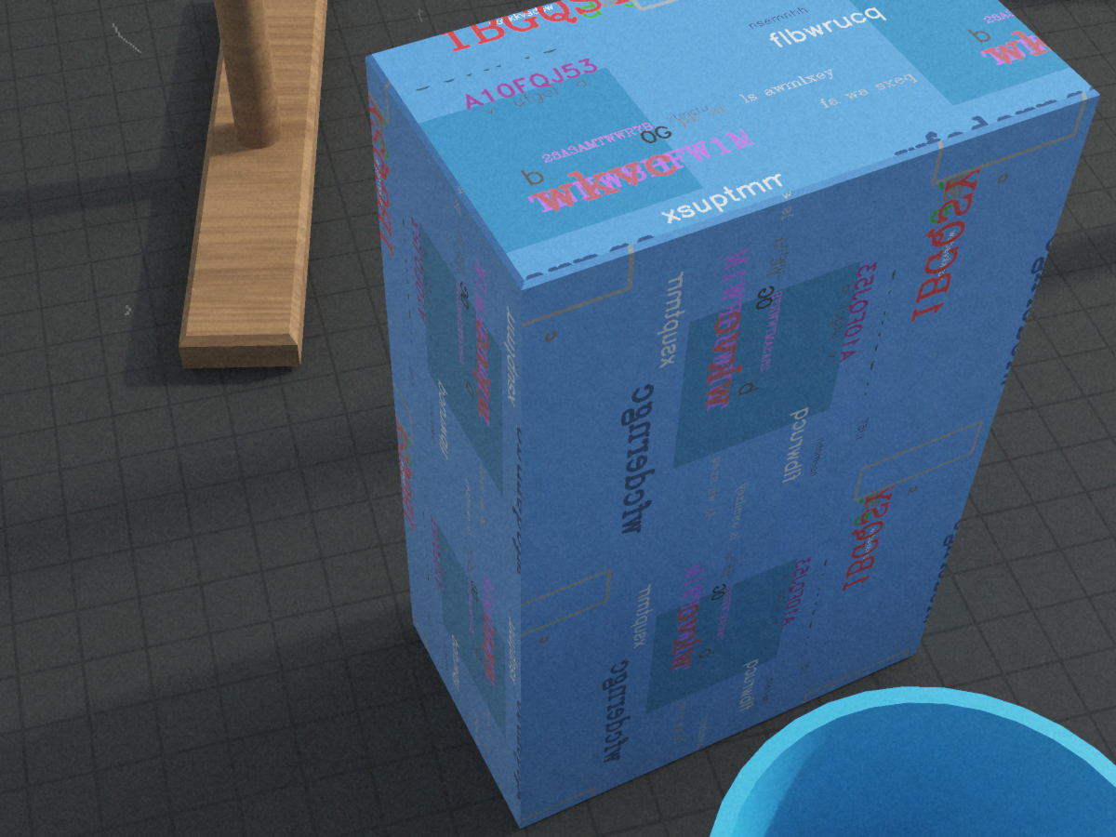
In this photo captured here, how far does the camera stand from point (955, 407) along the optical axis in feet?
1.028

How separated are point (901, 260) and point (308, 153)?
24.6cm

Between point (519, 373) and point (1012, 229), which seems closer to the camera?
point (519, 373)

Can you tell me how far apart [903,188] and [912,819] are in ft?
0.367

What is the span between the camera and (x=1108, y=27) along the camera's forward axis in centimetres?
54.0

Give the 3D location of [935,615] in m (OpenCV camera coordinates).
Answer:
(0.087, 0.046, 0.394)

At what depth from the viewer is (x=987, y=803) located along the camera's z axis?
0.943 feet

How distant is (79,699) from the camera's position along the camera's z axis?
375 millimetres

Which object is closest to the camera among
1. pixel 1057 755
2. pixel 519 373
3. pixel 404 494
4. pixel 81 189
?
pixel 519 373

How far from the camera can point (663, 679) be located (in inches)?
13.28

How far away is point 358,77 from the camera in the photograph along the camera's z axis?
517mm

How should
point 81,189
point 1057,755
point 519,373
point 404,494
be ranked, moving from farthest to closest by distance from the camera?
1. point 81,189
2. point 404,494
3. point 1057,755
4. point 519,373

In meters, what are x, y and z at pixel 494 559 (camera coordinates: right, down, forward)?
(-0.011, 0.025, 0.299)

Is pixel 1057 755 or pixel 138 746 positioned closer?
pixel 1057 755

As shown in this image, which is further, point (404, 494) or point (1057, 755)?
point (404, 494)

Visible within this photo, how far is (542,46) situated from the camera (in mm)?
268

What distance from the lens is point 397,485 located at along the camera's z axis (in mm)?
415

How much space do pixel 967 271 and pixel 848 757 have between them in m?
0.083

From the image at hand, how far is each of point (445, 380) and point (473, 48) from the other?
56 millimetres

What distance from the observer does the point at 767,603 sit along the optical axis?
33.5 centimetres

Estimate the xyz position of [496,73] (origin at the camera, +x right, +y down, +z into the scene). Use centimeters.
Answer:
(-1.0, -5.3, 26.3)

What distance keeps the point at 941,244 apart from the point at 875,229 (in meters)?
0.017

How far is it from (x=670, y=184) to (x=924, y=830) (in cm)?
12.7
